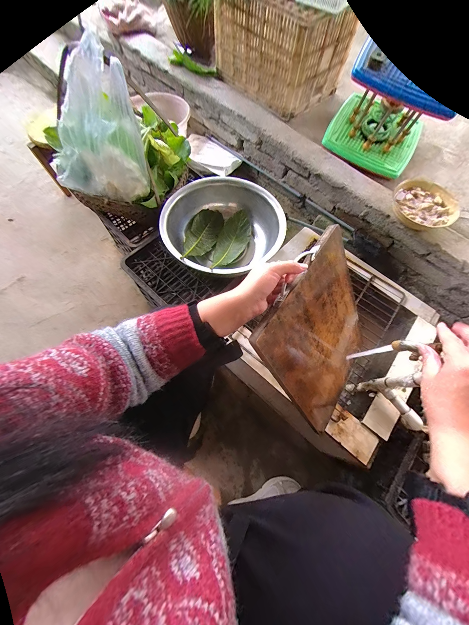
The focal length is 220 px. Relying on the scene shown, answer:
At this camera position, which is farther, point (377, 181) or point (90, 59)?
point (377, 181)

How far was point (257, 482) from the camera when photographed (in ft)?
2.446

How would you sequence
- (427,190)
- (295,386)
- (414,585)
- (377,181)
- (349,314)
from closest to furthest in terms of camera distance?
1. (414,585)
2. (295,386)
3. (349,314)
4. (427,190)
5. (377,181)

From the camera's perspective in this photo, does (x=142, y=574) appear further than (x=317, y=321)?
No

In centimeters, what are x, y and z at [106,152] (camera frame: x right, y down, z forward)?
(-30.9, -38.6, 52.6)

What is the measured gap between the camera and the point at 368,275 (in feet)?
2.547

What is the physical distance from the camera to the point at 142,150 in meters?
0.596

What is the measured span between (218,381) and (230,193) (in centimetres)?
68.2

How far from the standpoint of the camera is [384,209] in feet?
2.365

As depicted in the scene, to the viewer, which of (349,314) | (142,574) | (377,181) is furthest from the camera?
(377,181)

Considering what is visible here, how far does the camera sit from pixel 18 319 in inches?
35.16

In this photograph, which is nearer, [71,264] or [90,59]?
[90,59]

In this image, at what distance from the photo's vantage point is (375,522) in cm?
34.4

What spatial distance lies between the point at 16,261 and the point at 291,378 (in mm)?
1247

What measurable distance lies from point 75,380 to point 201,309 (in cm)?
17.1

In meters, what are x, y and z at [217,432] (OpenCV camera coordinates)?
(-0.060, 0.428, 0.780)

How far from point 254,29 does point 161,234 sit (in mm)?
814

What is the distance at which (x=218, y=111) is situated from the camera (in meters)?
0.886

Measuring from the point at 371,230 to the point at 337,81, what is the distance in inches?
26.27

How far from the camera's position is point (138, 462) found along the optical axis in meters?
0.233

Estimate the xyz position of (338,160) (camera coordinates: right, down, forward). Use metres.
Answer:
(0.376, -0.550, 0.789)

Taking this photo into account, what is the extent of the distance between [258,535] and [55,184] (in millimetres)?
1477

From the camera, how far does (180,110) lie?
3.040 ft
